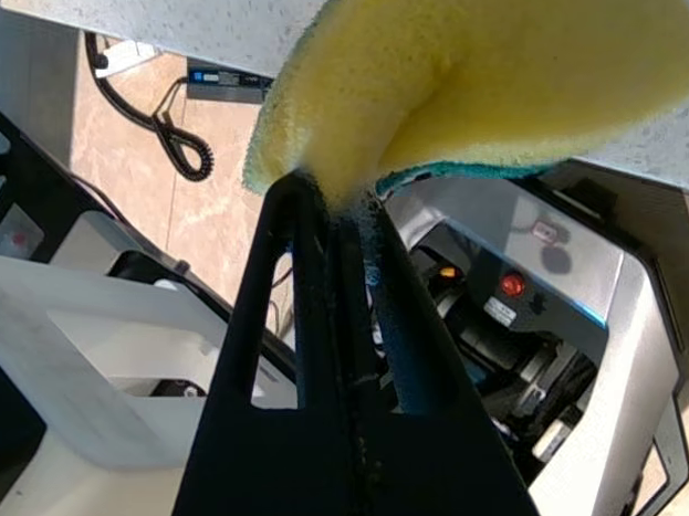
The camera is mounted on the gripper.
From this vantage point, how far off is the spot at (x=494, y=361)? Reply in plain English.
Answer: Along the camera's viewing axis, the spot at (x=494, y=361) is 105.5 centimeters out.
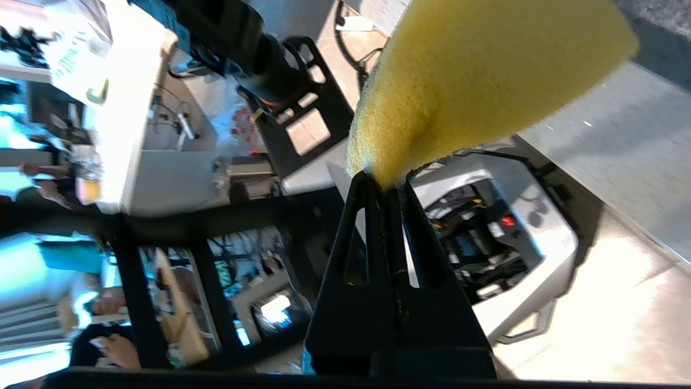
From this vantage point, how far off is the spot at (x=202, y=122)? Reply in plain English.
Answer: Along the camera's viewing axis, the spot at (x=202, y=122) is 266.3 centimeters out.
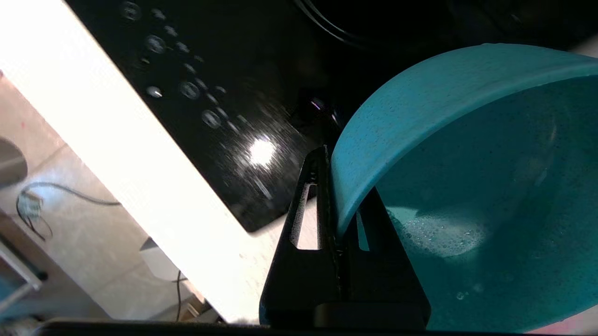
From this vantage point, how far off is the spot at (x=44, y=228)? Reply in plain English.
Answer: Along the camera's viewing axis, the spot at (x=44, y=228) is 142.4 centimeters out.
